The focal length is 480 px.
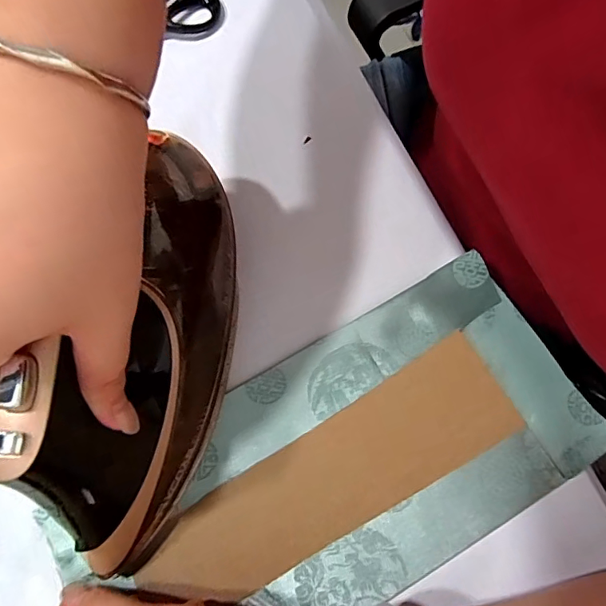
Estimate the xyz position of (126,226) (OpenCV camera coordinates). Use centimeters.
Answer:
(-6.2, -2.7, 17.4)

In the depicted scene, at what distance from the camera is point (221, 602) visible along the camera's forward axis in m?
0.269

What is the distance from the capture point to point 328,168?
36.7cm

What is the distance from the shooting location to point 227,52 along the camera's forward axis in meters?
0.415

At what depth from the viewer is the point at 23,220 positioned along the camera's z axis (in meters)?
0.156

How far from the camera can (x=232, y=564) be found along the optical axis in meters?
0.277

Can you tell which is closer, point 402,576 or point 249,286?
point 402,576

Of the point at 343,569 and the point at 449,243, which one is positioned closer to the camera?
the point at 343,569

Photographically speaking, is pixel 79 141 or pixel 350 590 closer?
pixel 79 141

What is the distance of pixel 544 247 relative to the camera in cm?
22.9

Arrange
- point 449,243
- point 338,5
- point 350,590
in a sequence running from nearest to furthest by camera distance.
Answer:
point 350,590
point 449,243
point 338,5

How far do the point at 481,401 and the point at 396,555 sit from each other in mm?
108

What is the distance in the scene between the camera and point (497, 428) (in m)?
0.292

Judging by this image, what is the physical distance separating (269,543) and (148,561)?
0.236 ft

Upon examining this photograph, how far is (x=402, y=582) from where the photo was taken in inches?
10.47

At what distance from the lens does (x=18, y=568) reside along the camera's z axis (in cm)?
29.0

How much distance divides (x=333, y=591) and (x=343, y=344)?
148 mm

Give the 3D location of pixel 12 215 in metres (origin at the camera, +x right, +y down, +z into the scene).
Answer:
(-0.090, -0.027, 0.155)

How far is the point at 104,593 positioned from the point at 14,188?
0.678 ft

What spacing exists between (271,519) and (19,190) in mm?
221

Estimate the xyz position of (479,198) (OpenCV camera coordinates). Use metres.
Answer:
(0.124, -0.072, 0.330)

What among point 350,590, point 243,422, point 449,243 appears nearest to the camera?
point 350,590

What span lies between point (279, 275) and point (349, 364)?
0.081 m
